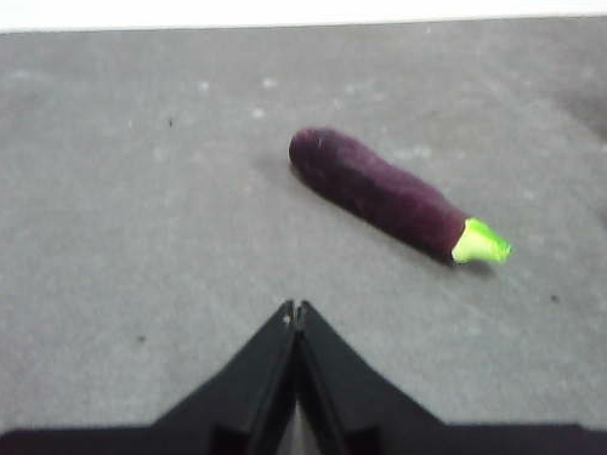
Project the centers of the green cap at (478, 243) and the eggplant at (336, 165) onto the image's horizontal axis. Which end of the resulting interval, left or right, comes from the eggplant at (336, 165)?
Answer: Left.
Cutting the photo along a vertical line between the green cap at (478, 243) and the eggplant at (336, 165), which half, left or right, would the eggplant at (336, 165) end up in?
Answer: Left.
